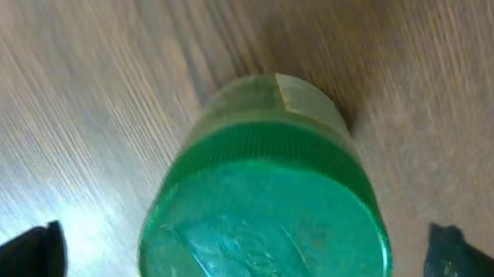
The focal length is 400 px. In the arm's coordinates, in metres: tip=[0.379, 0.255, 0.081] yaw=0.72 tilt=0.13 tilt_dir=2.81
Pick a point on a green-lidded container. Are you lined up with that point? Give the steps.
Green-lidded container: at (264, 250)
Going straight down, the gripper lands at: (234, 246)
Error right in the image ≈ 0.007 m
Error up in the image ≈ -0.001 m
Image right, in the arm's axes = (cos(yaw), sin(yaw)) = (cos(0.72), sin(0.72)) = (0.752, 0.659)
Image up, in the arm's axes = (-sin(yaw), cos(yaw)) = (-0.659, 0.752)
Move = error right × image right + error up × image up = 0.007 × (0.752, 0.659) + (-0.001) × (-0.659, 0.752) = (0.006, 0.004) m
Target = tip + move = (0.379, 0.255) + (0.006, 0.004) = (0.385, 0.259) m
Length of the move = √(0.006² + 0.004²) = 0.007 m
Lined up (within 0.02 m)? 0.007 < 0.02, so yes
